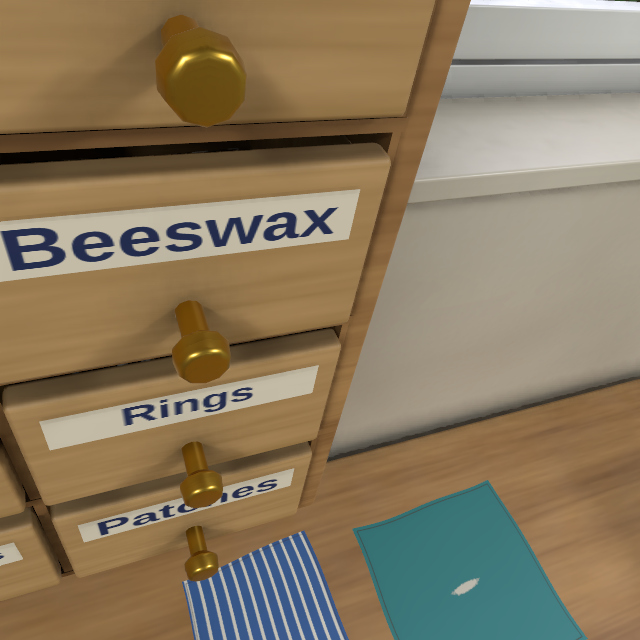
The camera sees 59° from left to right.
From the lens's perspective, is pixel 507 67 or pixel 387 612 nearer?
pixel 507 67

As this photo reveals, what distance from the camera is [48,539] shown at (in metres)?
0.252

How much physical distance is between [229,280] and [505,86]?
1.410ft

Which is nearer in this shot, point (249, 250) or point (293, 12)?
point (293, 12)

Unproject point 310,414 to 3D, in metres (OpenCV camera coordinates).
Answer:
(-0.004, 0.038, 0.230)

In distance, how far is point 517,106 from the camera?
0.491m

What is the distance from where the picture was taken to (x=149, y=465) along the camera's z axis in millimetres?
215

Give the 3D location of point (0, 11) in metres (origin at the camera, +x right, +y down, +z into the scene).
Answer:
(-0.053, -0.052, 0.095)

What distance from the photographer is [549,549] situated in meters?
0.617

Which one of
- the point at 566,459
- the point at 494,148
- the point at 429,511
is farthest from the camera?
the point at 566,459

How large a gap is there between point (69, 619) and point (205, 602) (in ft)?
0.387

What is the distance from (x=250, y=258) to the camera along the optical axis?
0.156 metres

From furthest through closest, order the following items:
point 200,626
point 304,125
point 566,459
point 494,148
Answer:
point 566,459
point 200,626
point 494,148
point 304,125

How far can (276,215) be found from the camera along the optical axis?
0.485 ft

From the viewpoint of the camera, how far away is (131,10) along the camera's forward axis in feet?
0.335

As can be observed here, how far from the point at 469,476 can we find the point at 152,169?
615 millimetres

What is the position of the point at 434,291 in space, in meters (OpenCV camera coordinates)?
(0.102, -0.025, 0.506)

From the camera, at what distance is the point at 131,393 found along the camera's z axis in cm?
18.0

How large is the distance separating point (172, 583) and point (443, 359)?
34.5 cm

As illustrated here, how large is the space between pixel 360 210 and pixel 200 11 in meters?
0.067

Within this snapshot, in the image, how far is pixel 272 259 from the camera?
0.523 feet

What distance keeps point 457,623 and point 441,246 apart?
1.196 ft
